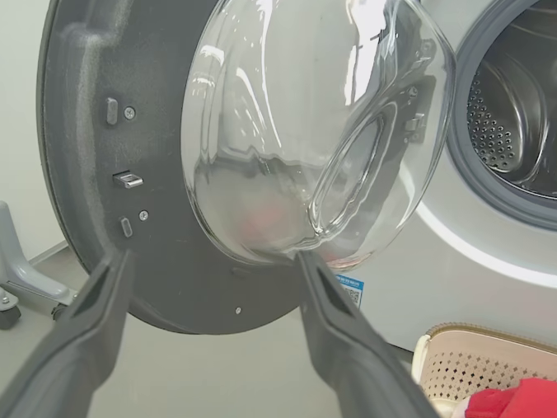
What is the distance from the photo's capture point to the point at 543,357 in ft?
1.946

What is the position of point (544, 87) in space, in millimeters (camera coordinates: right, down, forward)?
(323, -148, 531)

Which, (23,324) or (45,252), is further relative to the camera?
(45,252)

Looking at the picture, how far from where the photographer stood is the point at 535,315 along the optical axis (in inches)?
24.22

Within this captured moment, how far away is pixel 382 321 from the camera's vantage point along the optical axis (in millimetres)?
730

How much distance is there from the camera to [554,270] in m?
0.585

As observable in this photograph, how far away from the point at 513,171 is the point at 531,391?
0.280 meters

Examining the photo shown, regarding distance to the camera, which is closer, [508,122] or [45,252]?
[508,122]

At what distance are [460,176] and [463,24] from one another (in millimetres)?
200

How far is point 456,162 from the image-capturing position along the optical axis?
59.6cm

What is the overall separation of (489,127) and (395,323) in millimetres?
352

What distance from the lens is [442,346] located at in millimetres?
606

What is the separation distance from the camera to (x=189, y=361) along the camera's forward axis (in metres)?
0.608

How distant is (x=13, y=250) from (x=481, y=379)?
2.731 feet

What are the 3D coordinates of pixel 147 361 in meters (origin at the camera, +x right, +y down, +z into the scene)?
(-0.200, 0.236, 0.592)

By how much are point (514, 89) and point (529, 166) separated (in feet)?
0.340

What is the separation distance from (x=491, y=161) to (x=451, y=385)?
1.059 ft

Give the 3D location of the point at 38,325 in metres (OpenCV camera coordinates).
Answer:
(-0.393, 0.192, 0.609)

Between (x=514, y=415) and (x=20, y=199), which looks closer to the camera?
(x=514, y=415)

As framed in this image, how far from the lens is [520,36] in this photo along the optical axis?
1.670 ft

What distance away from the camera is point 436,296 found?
2.201 feet
